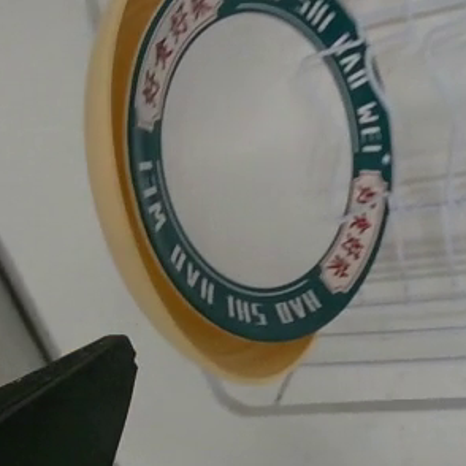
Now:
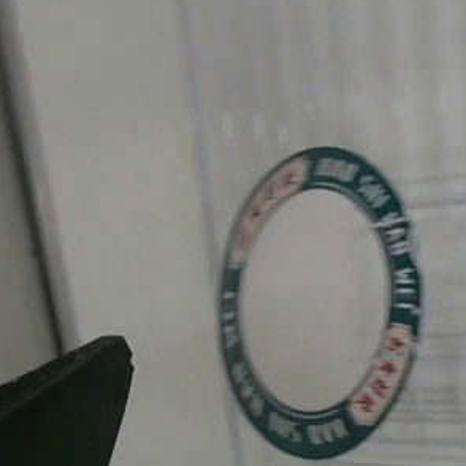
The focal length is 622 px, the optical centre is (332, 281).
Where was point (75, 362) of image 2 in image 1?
on the gripper
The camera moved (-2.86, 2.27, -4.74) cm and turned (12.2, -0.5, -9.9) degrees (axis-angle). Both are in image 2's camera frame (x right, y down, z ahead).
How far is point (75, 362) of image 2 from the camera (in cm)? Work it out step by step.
In image 1: it moves with the camera, so can't triangulate
Depth ≈ 12.3 cm
